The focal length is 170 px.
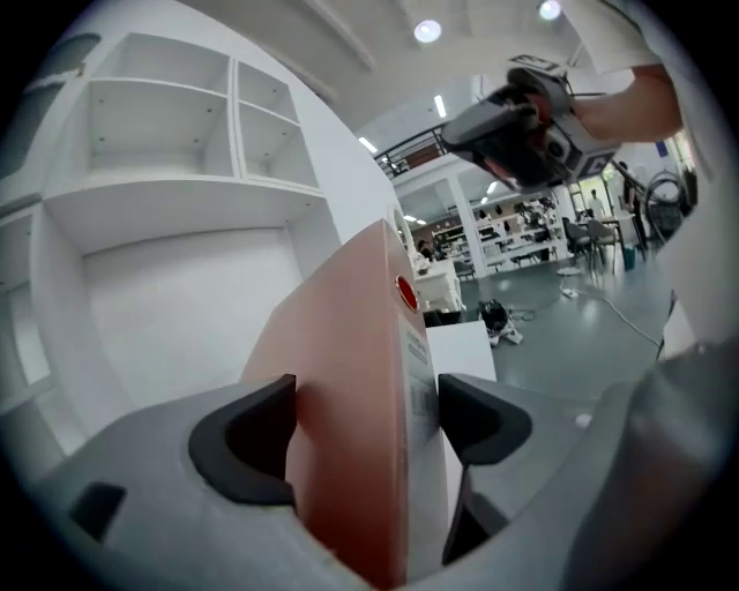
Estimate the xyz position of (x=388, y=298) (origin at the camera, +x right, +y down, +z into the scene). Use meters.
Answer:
(0.011, 0.003, 0.100)

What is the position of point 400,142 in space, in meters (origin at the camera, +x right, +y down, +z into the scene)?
(0.783, -3.844, 3.560)

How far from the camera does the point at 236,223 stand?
17.87 inches

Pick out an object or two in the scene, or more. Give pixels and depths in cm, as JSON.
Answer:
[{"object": "folder", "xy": [351, 381], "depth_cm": 8.7}]

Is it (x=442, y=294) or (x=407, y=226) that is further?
(x=407, y=226)

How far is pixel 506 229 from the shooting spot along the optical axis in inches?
138.29

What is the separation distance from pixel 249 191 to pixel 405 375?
0.496 meters

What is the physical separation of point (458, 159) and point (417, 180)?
1040mm

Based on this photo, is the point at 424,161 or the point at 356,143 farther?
the point at 424,161

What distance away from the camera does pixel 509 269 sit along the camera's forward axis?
11.139 feet

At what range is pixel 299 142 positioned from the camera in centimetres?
50.0

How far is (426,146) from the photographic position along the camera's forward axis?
3.269 metres

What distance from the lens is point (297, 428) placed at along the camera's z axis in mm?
92

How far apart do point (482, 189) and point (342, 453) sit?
5519 millimetres

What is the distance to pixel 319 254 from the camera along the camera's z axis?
62.2cm

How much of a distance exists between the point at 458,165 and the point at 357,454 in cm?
451.7

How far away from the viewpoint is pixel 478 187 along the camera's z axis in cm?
372.6

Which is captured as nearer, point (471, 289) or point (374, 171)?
point (374, 171)
